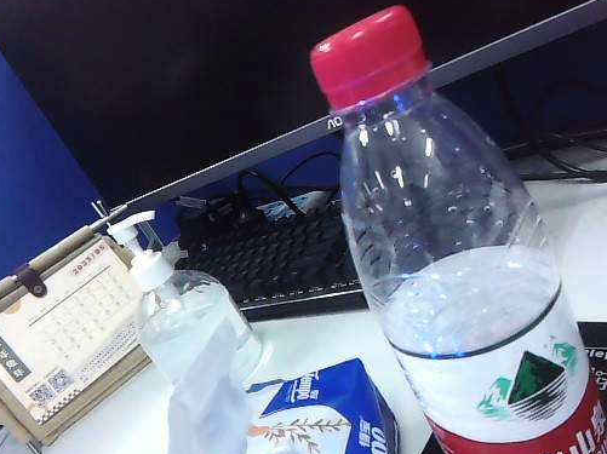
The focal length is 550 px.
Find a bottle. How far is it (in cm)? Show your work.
Position in the image: (459, 276)
Opposite edges: (378, 321), (553, 261)
Size in pixels = sqrt((553 - 378)**2 + (321 - 261)**2) = 185 px
Physical size ~ 5.7 cm
Distance from the camera = focal length * physical size / size in pixels = 550 * 5.7 / 185 = 16.9 cm
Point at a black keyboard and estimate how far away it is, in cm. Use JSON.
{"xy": [287, 266], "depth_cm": 53.2}
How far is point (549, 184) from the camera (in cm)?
50.4
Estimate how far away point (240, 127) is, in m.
0.528
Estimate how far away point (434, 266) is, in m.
0.162
